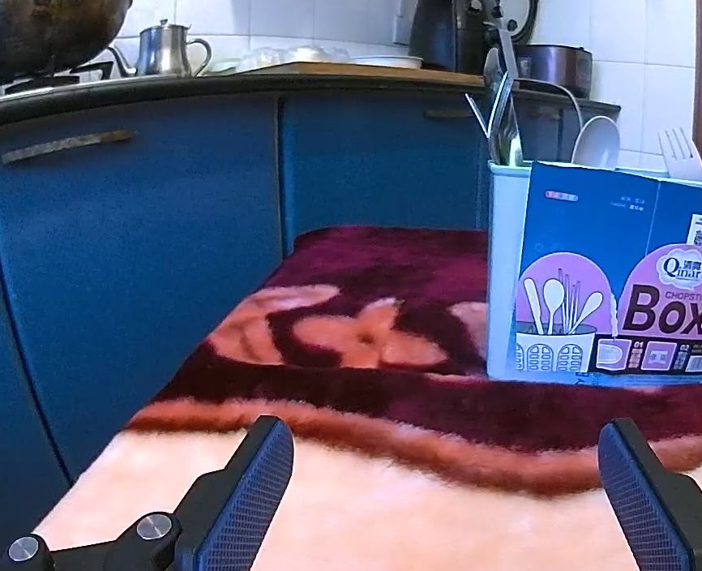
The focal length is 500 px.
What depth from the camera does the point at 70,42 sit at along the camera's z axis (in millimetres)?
550

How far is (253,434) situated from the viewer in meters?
0.109

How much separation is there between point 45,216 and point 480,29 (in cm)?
110.4

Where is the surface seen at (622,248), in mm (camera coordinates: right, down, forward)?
(133, -19, 221)

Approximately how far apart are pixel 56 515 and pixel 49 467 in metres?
0.426

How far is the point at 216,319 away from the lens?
2.110 feet

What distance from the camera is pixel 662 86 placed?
125.4 centimetres

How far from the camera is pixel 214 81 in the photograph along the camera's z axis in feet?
1.758

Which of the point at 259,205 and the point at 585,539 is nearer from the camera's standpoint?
the point at 585,539

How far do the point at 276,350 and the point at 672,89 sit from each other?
1511mm

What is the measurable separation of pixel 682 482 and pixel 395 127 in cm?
76.8

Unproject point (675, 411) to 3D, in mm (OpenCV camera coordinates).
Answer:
(164, 66, 211)

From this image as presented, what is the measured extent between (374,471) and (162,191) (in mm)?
459

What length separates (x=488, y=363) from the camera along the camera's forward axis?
28.0cm

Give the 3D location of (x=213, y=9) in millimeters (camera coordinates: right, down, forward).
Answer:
(-344, -623, 1000)

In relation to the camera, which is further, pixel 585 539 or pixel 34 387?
pixel 34 387

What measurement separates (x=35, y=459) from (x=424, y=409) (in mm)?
512

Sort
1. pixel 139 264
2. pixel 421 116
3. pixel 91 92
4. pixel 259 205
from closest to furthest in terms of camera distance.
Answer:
pixel 91 92 < pixel 139 264 < pixel 259 205 < pixel 421 116

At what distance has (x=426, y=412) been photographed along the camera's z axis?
0.237m

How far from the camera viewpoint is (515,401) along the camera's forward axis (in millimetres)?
239

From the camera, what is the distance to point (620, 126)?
4.590ft

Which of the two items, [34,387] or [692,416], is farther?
[34,387]

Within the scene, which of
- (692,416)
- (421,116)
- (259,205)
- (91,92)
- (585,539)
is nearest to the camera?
(585,539)
